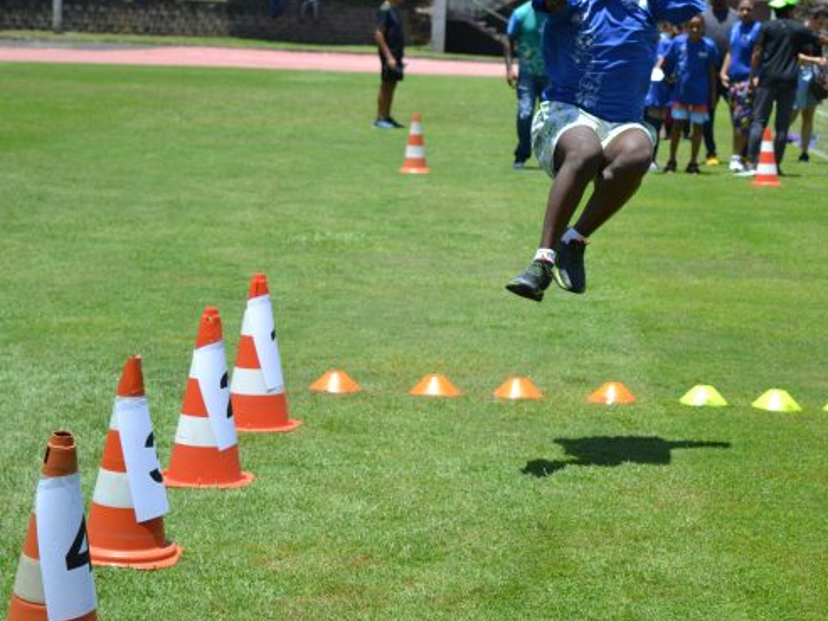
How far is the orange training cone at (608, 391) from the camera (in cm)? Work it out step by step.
Opposite edges: (587, 397), (635, 397)
True span across the line of sight ≈ 22.2 cm
Span in pixels = 635 - 587 = 48 px
Focal length ≈ 1850 px
Depth = focal length × true span / span in pixels = 1850 × 22.2 / 48 = 855.6 cm
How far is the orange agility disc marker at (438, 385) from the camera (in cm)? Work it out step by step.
Opposite edges: (410, 391), (460, 392)
True span across the line of sight ≈ 23.2 cm
Span in pixels = √((460 - 410)² + (392 - 391)²) = 50 px
Depth = focal length × true span / span in pixels = 1850 × 23.2 / 50 = 858.4 cm
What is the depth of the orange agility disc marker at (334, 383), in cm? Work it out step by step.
Opposite edges: (309, 387), (360, 387)
True span across the line of sight ≈ 23.6 cm
Span in pixels = 360 - 309 = 51 px
Depth = focal length × true span / span in pixels = 1850 × 23.6 / 51 = 856.1 cm
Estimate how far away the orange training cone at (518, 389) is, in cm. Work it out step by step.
Opposite edges: (493, 393), (542, 393)
True span across the line of sight ≈ 22.9 cm
Span in pixels = 542 - 493 = 49 px
Depth = focal length × true span / span in pixels = 1850 × 22.9 / 49 = 864.6 cm
